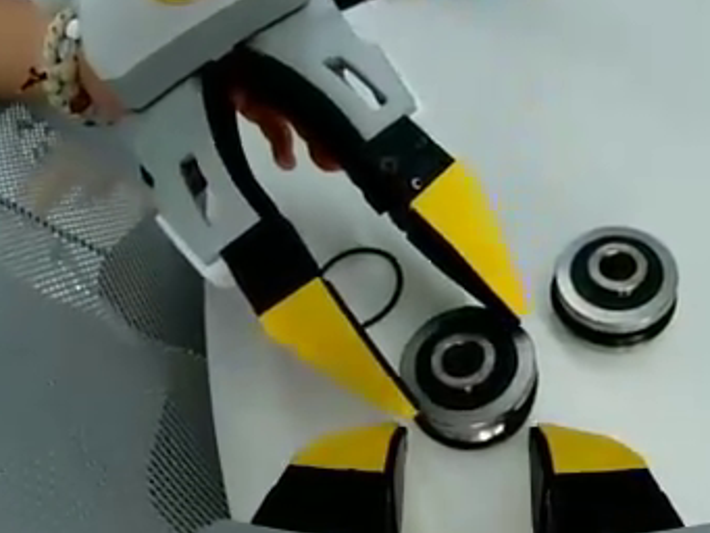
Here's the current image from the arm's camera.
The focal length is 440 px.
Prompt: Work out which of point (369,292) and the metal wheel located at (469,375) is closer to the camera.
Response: metal wheel located at (469,375)

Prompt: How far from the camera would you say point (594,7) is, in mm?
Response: 309

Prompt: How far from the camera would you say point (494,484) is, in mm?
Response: 117

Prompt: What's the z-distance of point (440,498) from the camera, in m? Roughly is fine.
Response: 0.12

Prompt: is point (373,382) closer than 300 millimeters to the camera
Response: yes

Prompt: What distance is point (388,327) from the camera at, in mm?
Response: 170

